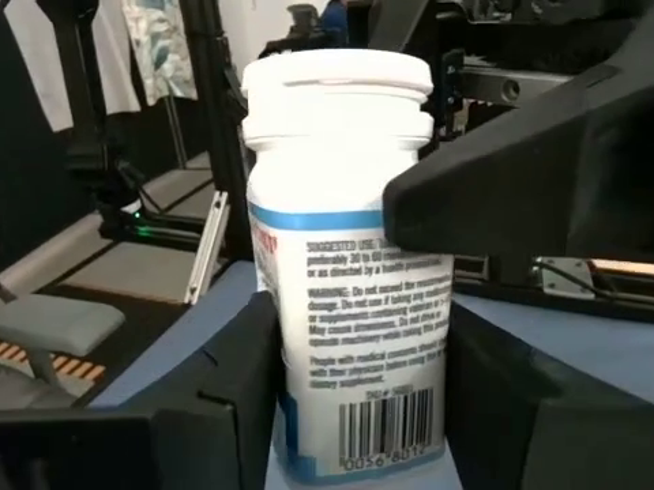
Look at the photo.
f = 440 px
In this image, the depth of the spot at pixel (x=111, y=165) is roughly 673 millimetres.
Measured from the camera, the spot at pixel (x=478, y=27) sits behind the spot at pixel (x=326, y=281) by 56 millimetres.
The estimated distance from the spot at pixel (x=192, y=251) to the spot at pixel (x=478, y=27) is 587 millimetres.
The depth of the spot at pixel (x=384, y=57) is 76 millimetres.
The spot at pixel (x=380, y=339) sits 82 millimetres from the camera.
